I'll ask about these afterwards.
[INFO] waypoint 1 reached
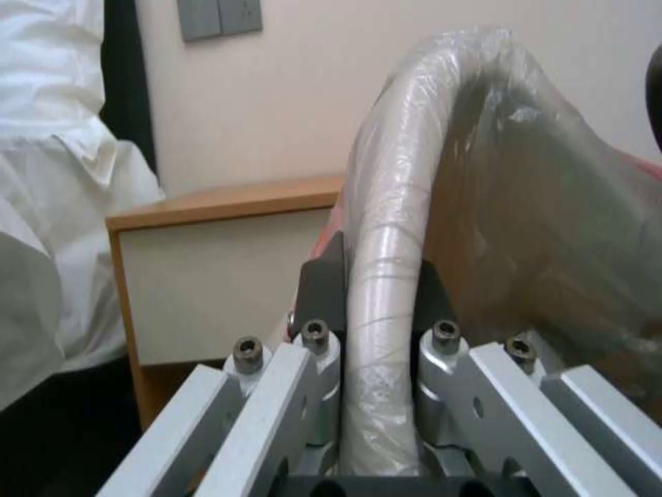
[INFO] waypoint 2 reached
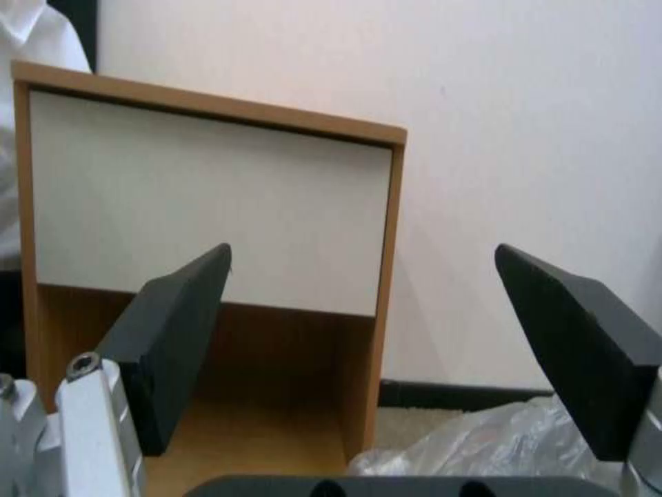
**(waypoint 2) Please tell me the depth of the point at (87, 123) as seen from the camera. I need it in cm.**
The depth is 32.8 centimeters.

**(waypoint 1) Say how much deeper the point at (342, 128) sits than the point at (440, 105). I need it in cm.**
Around 62.9 centimeters deeper.

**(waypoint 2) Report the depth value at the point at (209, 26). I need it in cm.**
Around 62.8 centimeters.

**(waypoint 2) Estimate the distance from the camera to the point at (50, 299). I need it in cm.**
Somewhere near 36.9 centimeters.

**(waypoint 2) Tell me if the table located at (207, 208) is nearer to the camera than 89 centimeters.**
Yep.

